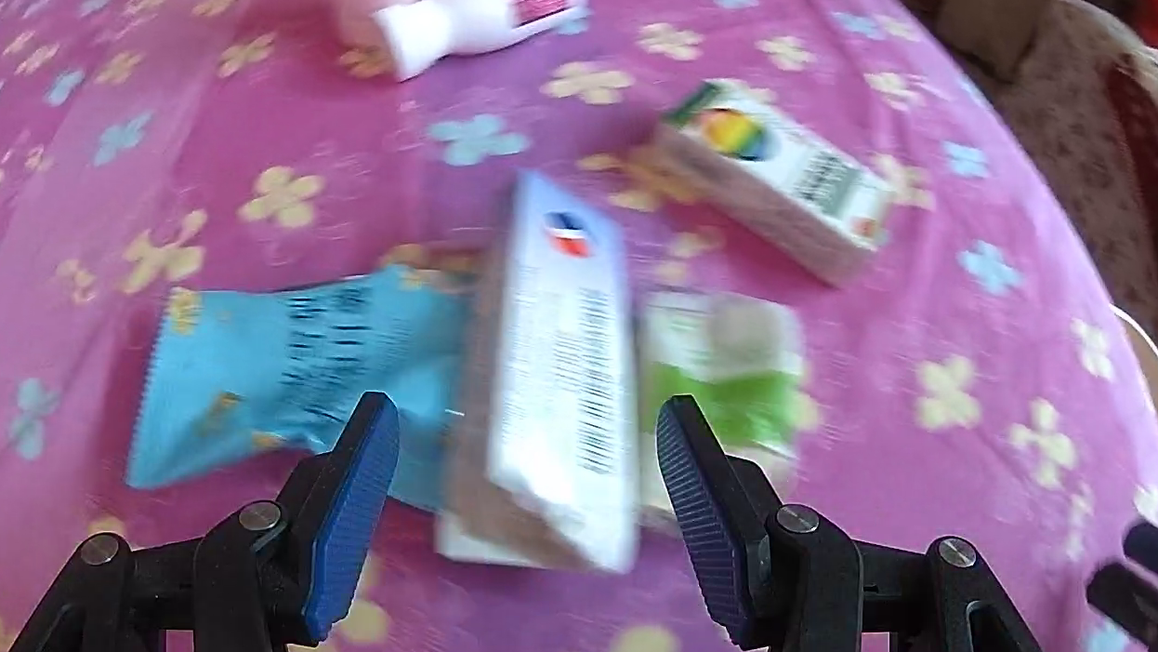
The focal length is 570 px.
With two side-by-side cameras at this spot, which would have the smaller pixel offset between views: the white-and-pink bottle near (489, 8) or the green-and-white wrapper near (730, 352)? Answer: the white-and-pink bottle
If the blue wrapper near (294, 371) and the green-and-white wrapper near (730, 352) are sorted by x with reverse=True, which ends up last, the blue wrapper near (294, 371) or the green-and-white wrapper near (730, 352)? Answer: the blue wrapper
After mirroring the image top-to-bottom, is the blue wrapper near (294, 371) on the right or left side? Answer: left
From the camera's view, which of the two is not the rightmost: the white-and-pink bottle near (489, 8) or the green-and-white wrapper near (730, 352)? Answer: the white-and-pink bottle
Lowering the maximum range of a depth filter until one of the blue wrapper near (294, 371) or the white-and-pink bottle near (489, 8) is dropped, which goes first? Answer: the white-and-pink bottle
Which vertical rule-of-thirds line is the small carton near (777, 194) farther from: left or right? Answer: left
